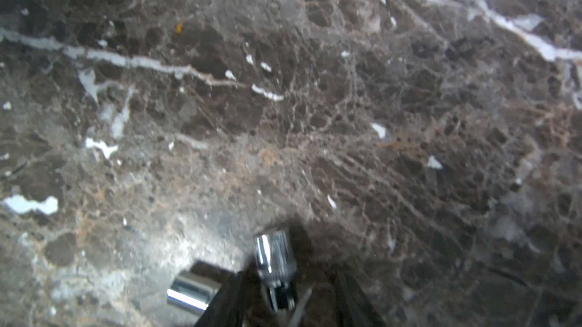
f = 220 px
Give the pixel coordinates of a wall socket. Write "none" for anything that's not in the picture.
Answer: none
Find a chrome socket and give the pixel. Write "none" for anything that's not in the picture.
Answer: column 274, row 257
